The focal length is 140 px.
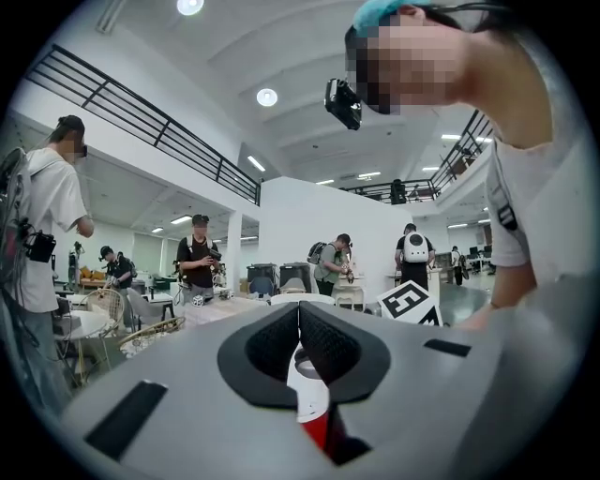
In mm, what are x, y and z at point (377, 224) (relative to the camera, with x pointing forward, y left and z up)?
(2608, -1571, 251)

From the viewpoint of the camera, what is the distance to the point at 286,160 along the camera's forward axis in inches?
193.48

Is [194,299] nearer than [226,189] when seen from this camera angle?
Yes

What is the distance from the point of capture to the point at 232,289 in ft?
8.750

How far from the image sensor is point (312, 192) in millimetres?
3135

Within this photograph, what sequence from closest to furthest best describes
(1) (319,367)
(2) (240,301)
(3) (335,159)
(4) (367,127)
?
1. (1) (319,367)
2. (2) (240,301)
3. (4) (367,127)
4. (3) (335,159)

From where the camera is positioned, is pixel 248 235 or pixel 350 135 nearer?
pixel 350 135

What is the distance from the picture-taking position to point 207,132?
87.87 inches

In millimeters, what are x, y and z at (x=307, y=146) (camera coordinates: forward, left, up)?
(4241, -279, 3015)

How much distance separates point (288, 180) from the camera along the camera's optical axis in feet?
11.197

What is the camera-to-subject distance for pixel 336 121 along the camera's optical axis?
3.310 m

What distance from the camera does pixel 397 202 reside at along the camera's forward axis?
350.8 cm

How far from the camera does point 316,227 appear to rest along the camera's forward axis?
2962mm

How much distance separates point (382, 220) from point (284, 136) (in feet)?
12.536

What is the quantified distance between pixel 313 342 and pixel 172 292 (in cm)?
400.9

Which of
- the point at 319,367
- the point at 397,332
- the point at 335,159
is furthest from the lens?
the point at 335,159

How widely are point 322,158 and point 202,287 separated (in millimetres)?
5101

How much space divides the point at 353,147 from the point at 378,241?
337.8cm

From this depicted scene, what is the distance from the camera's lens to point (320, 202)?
9.945ft

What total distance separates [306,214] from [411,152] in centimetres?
431.4

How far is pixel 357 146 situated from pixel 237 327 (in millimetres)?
5280

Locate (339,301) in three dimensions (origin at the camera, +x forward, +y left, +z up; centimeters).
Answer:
(242.6, -76.0, -119.3)
